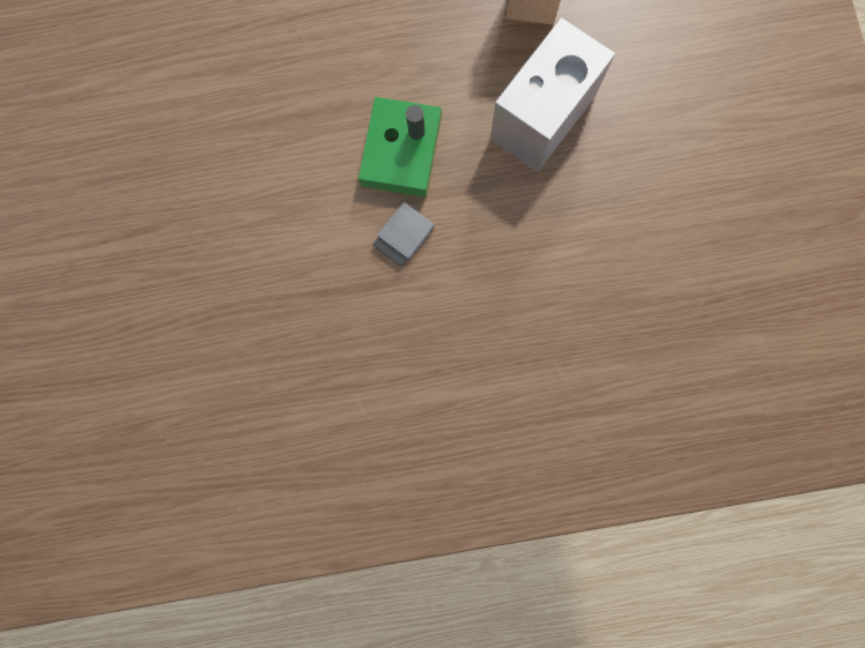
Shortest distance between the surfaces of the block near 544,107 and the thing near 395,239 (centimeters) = 9
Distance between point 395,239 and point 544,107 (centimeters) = 16
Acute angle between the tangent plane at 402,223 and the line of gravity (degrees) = 90
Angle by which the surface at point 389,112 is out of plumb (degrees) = 90
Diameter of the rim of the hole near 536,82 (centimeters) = 1
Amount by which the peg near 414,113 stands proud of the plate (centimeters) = 3
